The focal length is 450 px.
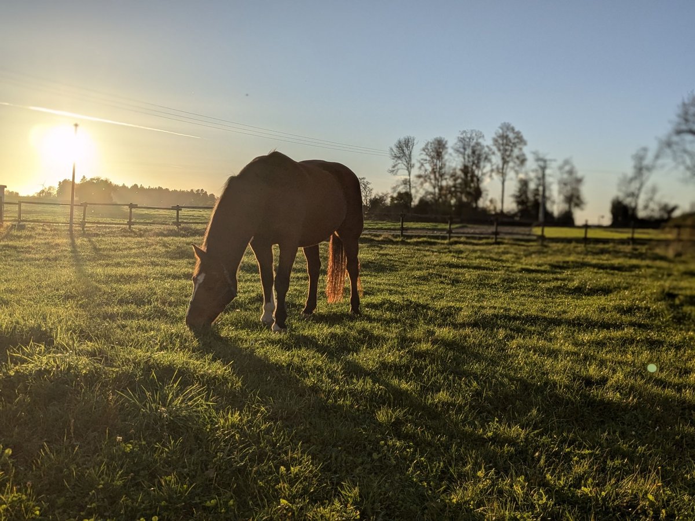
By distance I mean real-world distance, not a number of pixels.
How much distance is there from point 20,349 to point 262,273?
9.59 feet

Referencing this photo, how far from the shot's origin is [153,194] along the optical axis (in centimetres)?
2262

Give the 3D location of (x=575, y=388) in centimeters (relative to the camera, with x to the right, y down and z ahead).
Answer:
(223, 124, 437)

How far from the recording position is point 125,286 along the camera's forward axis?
796 centimetres

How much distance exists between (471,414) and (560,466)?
0.79 metres

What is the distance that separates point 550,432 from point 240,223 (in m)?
4.15

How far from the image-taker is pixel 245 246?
587 centimetres

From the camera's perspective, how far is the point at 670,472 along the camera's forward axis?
10.4ft

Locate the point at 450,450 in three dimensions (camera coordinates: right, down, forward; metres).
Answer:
(0.76, 1.40, 3.30)

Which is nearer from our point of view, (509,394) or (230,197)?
(509,394)

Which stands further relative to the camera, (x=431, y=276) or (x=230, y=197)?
(x=431, y=276)

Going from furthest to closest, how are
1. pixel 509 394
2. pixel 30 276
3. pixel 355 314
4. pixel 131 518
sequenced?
pixel 30 276 → pixel 355 314 → pixel 509 394 → pixel 131 518

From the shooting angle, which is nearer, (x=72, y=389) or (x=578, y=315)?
(x=72, y=389)

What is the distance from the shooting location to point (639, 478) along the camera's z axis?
3.04 metres

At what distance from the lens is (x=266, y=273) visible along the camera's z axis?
638 cm

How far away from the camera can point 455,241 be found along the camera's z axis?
1806 cm

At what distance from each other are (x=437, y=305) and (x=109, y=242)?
12.6 meters

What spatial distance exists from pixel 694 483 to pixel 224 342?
437cm

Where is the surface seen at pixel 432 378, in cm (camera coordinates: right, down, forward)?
(84, 117, 441)

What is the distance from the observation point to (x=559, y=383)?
176 inches

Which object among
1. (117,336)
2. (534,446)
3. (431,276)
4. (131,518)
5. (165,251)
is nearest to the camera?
(131,518)

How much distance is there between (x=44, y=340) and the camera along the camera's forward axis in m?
4.68

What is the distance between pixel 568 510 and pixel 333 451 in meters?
1.55
